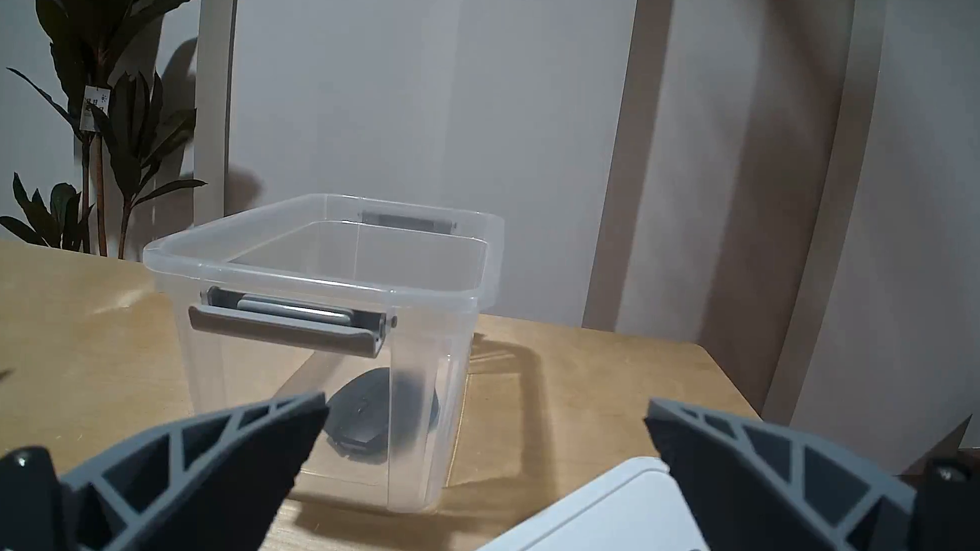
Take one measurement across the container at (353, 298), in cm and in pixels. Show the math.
Actual size ≈ 16.5 cm
Edge pixels: (178, 329), (466, 365)
Apparent size = √((466 - 178)² + (365 - 329)²) = 290 px
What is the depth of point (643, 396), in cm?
50.3
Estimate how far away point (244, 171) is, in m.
1.691
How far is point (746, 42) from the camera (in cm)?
152.8
